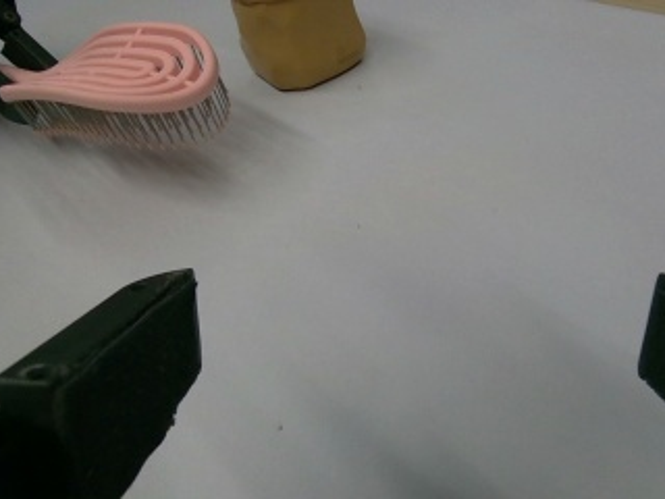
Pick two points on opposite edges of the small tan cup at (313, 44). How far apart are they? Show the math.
Real span ≈ 8.2 cm
Edge pixels: (242, 44), (364, 44)
Span in the image = 364 − 242 = 122 px
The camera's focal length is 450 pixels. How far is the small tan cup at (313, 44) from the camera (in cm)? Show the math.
Distance = focal length × real span / span in the image = 450 × 8.2 / 122 = 30.2 cm
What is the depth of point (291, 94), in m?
0.30
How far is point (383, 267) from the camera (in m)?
0.20
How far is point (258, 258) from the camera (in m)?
0.21
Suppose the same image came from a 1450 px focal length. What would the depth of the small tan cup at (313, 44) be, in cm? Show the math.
Distance = focal length × real span / span in the image = 1450 × 8.2 / 122 = 97.5 cm
